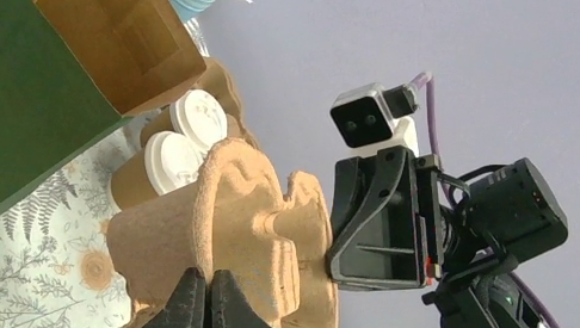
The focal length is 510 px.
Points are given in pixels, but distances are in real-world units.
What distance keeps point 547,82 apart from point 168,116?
50.6 cm

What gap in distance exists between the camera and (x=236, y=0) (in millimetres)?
958

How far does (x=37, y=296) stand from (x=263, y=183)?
1.237 feet

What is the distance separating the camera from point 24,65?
26.1 cm

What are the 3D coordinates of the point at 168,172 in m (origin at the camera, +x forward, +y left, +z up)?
(0.541, 0.131, -0.009)

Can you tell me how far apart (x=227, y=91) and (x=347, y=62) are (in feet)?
0.70

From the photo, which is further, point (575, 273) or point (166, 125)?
point (575, 273)

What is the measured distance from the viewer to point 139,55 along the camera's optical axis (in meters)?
0.37

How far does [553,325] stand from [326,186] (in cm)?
45.5

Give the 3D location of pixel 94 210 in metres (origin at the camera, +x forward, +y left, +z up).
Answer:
(0.562, 0.223, -0.052)

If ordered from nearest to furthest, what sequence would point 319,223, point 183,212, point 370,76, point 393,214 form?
point 183,212 → point 319,223 → point 393,214 → point 370,76

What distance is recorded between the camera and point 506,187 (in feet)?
1.34

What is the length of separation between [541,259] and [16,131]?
0.71 m

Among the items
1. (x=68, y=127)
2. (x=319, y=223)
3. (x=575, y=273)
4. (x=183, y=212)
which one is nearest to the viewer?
(x=183, y=212)

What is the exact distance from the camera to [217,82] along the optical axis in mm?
782

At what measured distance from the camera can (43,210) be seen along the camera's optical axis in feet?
1.65

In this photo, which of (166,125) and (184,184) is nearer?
(184,184)

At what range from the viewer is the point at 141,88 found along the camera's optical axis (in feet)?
1.24

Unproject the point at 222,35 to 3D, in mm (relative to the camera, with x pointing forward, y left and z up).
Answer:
(976, 129, 240)

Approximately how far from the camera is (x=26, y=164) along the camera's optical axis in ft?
0.96

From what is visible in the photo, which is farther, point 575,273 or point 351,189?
point 575,273

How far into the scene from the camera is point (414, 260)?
361 millimetres

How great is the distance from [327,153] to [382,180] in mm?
520
